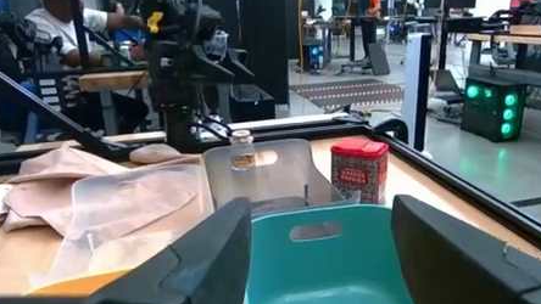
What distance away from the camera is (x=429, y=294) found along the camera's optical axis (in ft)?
0.276

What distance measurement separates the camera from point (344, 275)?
0.364 meters

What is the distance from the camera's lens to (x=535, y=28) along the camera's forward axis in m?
3.093

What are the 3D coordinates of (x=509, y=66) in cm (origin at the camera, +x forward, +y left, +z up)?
(344.8, -215.3, 77.1)

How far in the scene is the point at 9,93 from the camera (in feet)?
2.237

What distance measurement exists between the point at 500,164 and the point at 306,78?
242.4 cm

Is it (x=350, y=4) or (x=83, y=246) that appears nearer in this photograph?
(x=83, y=246)

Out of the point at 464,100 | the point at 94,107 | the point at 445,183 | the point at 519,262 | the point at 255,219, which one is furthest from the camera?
the point at 464,100

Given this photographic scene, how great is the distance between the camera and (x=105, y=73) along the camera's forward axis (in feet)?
5.859

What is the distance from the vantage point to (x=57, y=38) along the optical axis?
190.1cm

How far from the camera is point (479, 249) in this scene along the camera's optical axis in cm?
7.2

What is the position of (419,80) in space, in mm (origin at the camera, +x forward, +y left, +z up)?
(1806, -695, 331)

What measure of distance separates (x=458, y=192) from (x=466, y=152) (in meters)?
2.783

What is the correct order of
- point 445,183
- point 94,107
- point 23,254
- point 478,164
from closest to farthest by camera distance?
point 23,254 → point 445,183 → point 94,107 → point 478,164

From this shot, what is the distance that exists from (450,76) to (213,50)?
3656 mm

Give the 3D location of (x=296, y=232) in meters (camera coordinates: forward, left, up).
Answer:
(0.354, -0.024, -0.073)

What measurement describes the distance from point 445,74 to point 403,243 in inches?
161.58

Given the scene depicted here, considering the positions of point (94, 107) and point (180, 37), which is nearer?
point (180, 37)

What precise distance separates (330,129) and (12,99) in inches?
23.21

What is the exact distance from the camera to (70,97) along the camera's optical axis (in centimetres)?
193.4

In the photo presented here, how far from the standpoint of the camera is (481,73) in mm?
3445

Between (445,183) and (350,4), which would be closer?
(445,183)

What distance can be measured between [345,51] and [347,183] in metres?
4.678
